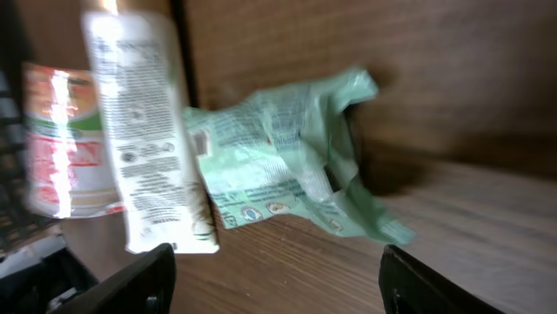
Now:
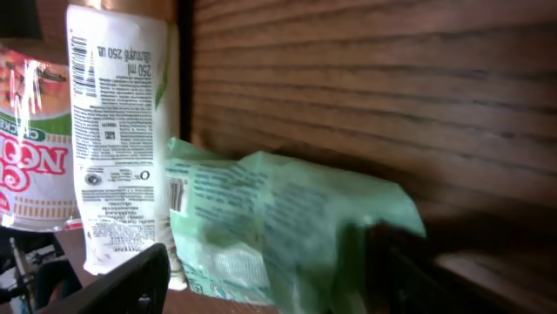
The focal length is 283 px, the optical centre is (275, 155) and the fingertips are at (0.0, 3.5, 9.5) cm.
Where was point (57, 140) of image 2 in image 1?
[92, 136]
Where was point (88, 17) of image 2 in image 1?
[106, 19]
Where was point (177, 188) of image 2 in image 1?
[200, 137]
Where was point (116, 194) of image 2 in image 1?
[148, 167]
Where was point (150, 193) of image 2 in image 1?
[175, 162]
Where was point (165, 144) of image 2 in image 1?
[181, 116]
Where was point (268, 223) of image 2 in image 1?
[274, 122]
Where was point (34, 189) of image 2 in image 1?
[79, 182]
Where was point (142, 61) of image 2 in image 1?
[154, 50]
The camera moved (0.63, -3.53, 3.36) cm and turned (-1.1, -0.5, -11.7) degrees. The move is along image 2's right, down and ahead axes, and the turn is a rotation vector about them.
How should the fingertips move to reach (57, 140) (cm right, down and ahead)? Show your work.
In image 1: (92, 136)
Lens distortion: small
Without the rotation = (92, 136) rotated by (1.1, 0.5, 11.7) degrees = (103, 94)
Shift in x = 103 - 57 = 46 px
Pixels from centre = 103 - 275 = -172 px
Depth = (focal length · move right - pixels from centre · move ahead) / shift = (283 · 0.63 - (-172) · 3.36) / 46 = (178.29 - (-577.92)) / 46 = 756.21 / 46 = 16.4 cm
Right of the camera ≈ -12.8 cm
Down from the camera ≈ -0.9 cm
From the fingertips = (right, down, depth) - fingertips = (-12.8, -0.9, 16.4) - (0.0, 3.5, 9.5) = (-12.8, -4.4, 6.9) cm
Is that point where the fingertips would close? no
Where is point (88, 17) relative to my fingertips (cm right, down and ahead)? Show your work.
In image 1: (106, 19)
Lens distortion: small
Without the rotation = (106, 19) rotated by (1.1, 0.5, 11.7) degrees = (139, -19)
Shift in x = 139 - 88 = 51 px
Pixels from centre = 139 - 275 = -136 px
Depth = (focal length · move right - pixels from centre · move ahead) / shift = (283 · 0.63 - (-136) · 3.36) / 51 = (178.29 - (-456.96)) / 51 = 635.25 / 51 = 12.5 cm
Right of the camera ≈ -8.4 cm
Down from the camera ≈ -6.2 cm
From the fingertips = (right, down, depth) - fingertips = (-8.4, -6.2, 12.5) - (0.0, 3.5, 9.5) = (-8.4, -9.7, 3.0) cm
Is that point where the fingertips would close? no
